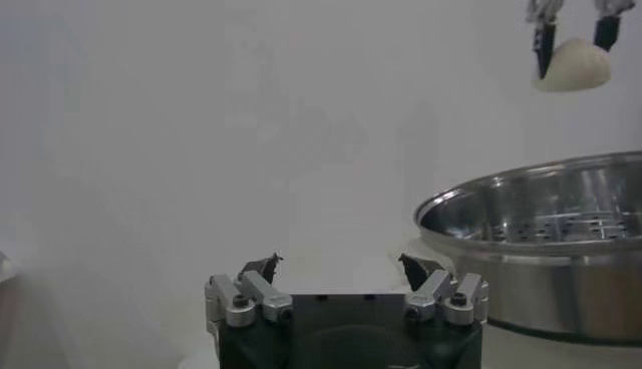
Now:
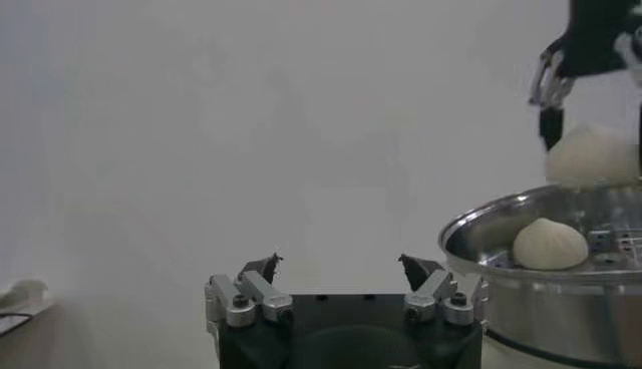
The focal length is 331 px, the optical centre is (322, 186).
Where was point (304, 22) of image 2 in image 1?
out of view
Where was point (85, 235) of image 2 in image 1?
[51, 203]
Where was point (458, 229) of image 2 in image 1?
[435, 206]
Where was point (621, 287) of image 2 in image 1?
[586, 258]
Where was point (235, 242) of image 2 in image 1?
[210, 216]
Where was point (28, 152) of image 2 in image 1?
out of view
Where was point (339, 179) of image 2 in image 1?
[319, 157]
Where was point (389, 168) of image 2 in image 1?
[371, 148]
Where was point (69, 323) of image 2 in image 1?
[33, 295]
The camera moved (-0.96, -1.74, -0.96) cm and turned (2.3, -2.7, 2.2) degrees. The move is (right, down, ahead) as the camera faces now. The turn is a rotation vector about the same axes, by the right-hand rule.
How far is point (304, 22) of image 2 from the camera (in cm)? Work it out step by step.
Match in image 1: out of view, so can't triangulate
Depth ≈ 61.4 cm
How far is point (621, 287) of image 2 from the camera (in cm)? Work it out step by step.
Match in image 1: (586, 258)
Lens distortion: small
With the camera's turn undone = (586, 258) rotated by (-2.3, 2.7, -2.2) degrees = (618, 264)
Shift in y = 264 - 287 = -23 px
Pixels from centre = 264 - 186 = 78 px
Depth = (focal length · move down - pixels from centre · move ahead) / shift = (331 · (-1.74) - 78 · (-0.96)) / (-23) = (-575.94 - (-74.88)) / (-23) = -501.06 / (-23) = 21.8 cm
